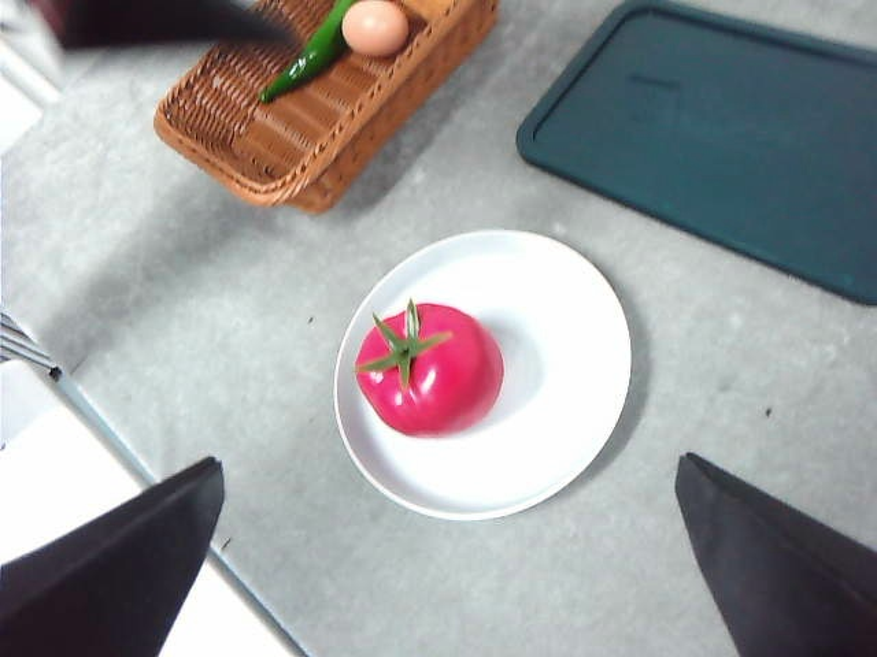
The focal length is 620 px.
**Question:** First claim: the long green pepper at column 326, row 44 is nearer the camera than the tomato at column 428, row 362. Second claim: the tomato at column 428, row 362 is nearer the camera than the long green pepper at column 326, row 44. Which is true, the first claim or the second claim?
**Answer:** the second claim

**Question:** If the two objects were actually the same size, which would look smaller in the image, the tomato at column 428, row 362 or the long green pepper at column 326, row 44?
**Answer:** the long green pepper

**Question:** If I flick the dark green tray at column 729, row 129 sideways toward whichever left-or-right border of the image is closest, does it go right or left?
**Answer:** right

